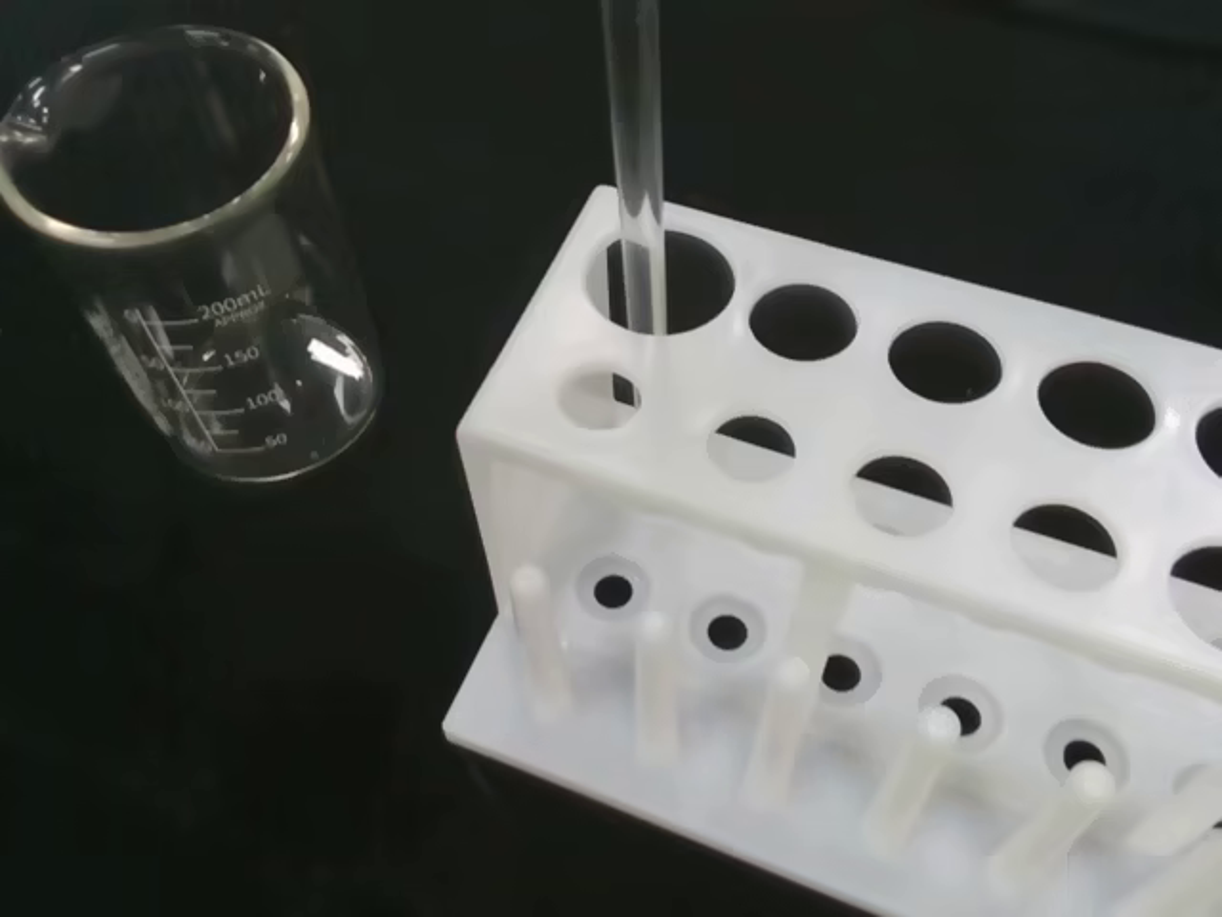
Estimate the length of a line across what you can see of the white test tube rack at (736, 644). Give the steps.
True size ≈ 13.2 cm
Edges: (786, 876), (944, 277)
Size in the image = √((944 - 786)² + (876 - 277)²) = 619 px
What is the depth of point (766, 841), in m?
0.259
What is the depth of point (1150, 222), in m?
0.361
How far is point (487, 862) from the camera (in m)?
0.263
